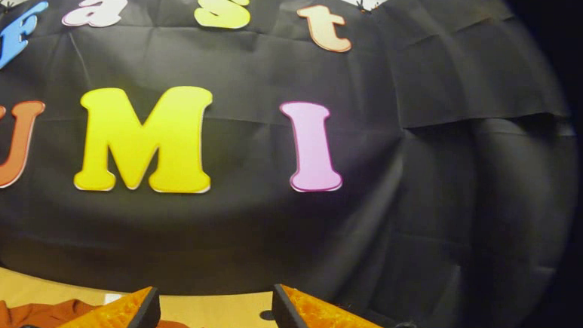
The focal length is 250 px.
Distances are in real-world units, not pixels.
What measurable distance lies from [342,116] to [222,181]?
0.486 metres

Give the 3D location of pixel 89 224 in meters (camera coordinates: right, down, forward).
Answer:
(-0.502, 0.172, 0.436)

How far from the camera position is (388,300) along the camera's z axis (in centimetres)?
73.4

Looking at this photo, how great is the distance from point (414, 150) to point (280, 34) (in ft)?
2.294

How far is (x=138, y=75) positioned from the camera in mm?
547

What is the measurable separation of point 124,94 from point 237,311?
2.444ft

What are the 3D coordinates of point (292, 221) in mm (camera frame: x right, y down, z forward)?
(7, 186, 687)

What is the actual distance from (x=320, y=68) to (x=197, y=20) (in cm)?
47.5

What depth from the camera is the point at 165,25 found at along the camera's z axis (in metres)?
0.612

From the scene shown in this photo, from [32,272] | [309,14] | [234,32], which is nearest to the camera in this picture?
[32,272]

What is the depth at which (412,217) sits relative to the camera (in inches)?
31.70

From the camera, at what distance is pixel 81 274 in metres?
0.414

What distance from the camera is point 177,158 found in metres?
0.561

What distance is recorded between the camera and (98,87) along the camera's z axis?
0.485 meters

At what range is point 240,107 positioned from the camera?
66.6cm

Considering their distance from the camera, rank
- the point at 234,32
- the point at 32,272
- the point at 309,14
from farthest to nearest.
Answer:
the point at 309,14, the point at 234,32, the point at 32,272

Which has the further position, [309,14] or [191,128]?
[309,14]

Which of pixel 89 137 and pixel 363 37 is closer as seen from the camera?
pixel 89 137

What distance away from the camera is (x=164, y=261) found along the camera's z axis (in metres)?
0.524

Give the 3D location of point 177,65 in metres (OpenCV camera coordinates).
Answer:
(-0.311, -0.341, 0.607)

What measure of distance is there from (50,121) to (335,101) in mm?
910

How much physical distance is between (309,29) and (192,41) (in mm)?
481

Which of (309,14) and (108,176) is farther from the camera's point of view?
(309,14)
